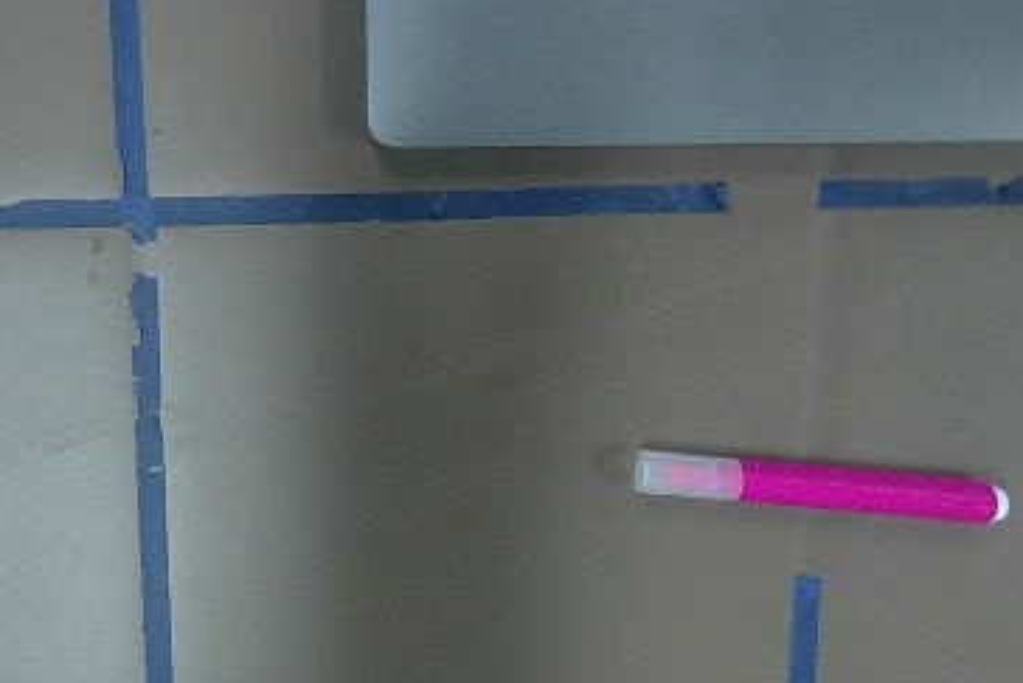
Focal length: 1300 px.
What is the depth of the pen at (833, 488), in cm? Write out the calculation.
Actual size ≈ 13.5 cm
Opposite edges: (635, 470), (1010, 504)
Size in pixels = √((1010 - 635)² + (504 - 470)²) = 377 px
Depth = focal length × actual size / size in pixels = 1300 × 13.5 / 377 = 46.6 cm
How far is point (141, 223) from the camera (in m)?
0.45
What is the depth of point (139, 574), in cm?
47.6
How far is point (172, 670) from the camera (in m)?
0.48
